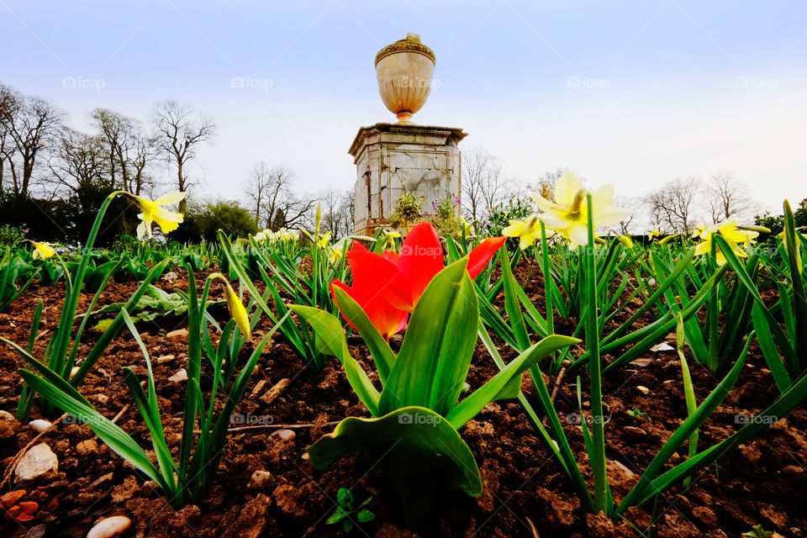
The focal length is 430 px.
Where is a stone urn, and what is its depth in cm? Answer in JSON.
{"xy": [405, 76], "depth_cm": 455.4}
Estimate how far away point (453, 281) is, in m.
0.297
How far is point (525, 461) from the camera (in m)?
0.399
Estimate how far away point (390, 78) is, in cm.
458.8
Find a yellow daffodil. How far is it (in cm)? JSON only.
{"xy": [577, 209], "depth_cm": 40.7}
